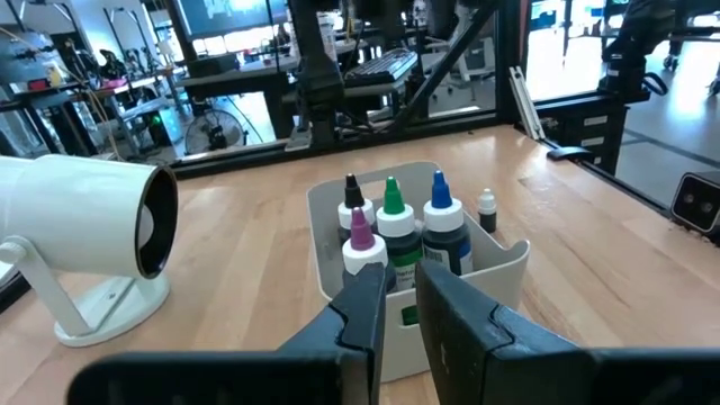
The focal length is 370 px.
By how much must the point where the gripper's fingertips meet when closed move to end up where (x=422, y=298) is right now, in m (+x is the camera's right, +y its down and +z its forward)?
(0.005, 0.005, -0.014)

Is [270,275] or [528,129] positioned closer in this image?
[270,275]

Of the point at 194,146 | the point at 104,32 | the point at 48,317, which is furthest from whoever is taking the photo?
the point at 104,32

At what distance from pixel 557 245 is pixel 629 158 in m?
2.717

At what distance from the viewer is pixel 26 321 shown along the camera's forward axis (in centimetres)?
38.8

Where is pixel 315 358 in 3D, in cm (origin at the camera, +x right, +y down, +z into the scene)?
(-0.5, 1.5, 3.6)

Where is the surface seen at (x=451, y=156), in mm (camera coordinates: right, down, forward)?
(149, -84, 614)

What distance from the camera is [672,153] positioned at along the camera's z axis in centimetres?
244.1

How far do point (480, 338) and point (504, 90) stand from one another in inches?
28.49

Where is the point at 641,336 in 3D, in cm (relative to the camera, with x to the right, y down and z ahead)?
(19.5, 9.1, 25.2)

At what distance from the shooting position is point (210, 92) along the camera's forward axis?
3.897 feet

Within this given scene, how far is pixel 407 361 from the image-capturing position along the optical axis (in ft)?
0.796

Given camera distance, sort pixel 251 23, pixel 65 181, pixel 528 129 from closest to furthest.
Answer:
pixel 65 181
pixel 528 129
pixel 251 23

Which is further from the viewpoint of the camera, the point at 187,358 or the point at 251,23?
the point at 251,23

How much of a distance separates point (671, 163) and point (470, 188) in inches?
102.09

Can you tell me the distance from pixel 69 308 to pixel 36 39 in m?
4.473

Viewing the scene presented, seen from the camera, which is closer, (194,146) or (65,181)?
(65,181)

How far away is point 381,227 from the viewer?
0.257 m

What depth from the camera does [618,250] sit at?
1.100ft

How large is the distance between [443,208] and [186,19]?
45.26 inches

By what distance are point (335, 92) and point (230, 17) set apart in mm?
775

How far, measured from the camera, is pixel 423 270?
0.096 meters

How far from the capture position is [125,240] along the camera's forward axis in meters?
0.296

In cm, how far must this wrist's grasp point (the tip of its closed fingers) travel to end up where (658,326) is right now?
25.8

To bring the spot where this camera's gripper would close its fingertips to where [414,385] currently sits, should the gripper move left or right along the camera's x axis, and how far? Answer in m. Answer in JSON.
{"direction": "right", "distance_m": 0.025}

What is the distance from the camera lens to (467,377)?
0.068 meters

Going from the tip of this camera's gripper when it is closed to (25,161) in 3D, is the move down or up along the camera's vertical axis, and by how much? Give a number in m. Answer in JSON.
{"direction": "up", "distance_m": 0.058}
